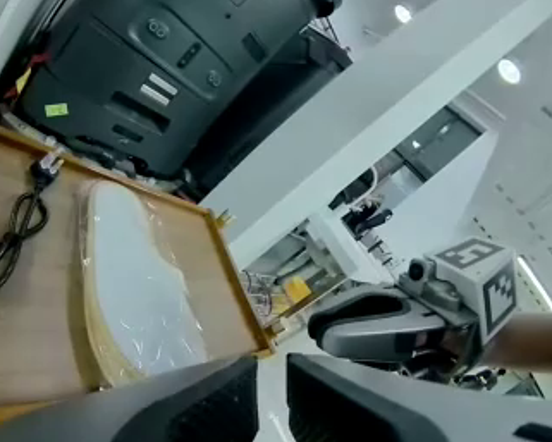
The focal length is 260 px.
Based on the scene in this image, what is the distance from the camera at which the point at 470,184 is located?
4.03 meters

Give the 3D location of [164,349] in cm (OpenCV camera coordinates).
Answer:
(-9.8, 11.2, 20.1)

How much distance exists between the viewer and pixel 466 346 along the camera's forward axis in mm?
174

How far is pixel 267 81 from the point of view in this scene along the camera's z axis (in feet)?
3.53

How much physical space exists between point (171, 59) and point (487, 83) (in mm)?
5783

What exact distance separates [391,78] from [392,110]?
11.2 cm

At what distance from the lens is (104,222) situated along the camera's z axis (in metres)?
0.25

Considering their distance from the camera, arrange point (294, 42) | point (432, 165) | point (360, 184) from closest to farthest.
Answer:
1. point (294, 42)
2. point (360, 184)
3. point (432, 165)

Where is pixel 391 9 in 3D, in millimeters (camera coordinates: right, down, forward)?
(2358, -4425, 4324)

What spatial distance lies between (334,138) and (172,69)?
1.632 feet

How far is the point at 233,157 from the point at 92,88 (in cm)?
63.4

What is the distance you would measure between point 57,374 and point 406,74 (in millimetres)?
944

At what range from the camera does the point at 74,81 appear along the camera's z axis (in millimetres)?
518

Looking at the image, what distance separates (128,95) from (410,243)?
459.3 cm

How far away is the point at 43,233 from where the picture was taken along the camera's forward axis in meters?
0.21

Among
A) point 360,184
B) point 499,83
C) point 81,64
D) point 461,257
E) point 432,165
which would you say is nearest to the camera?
point 461,257

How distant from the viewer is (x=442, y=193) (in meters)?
4.23

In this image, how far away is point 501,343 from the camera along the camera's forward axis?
0.21 m

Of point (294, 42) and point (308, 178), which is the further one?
point (294, 42)

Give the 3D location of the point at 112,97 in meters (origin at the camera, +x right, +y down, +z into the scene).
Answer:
(-0.437, -0.338, 0.601)

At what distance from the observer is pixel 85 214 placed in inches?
10.53

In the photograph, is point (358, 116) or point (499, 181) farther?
point (499, 181)

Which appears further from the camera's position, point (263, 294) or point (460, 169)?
point (460, 169)
